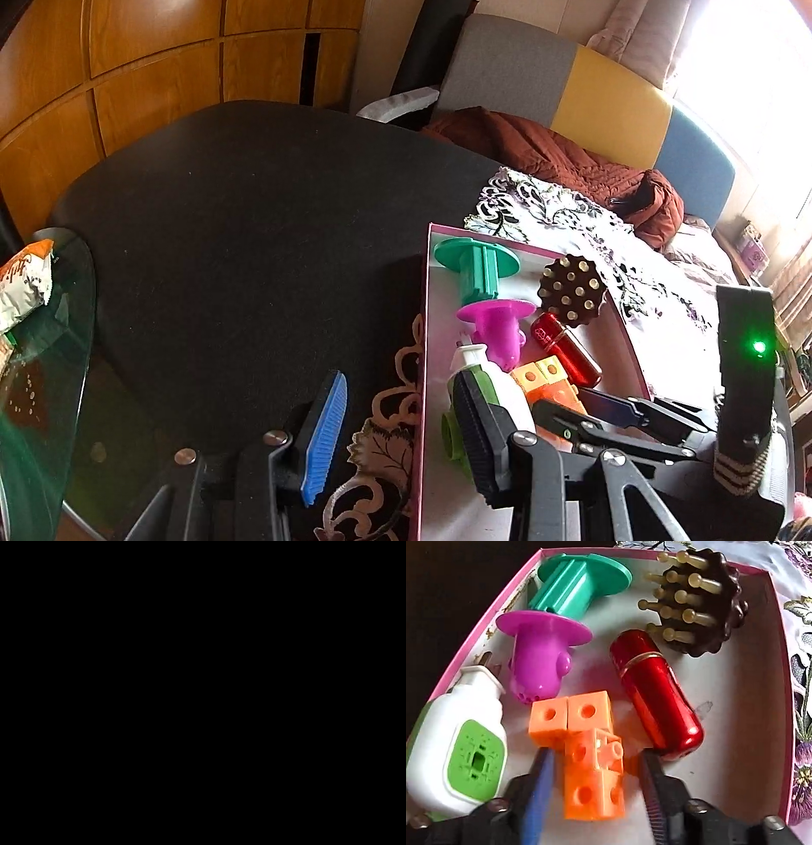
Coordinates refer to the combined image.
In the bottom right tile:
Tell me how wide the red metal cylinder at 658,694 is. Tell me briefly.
It's about 2.5 centimetres across.
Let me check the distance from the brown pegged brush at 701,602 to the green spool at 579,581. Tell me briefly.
roughly 8.3 centimetres
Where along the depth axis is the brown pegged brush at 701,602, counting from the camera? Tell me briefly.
About 12.2 centimetres.
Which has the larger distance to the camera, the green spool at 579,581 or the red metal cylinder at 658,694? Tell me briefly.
The green spool is the farther one.
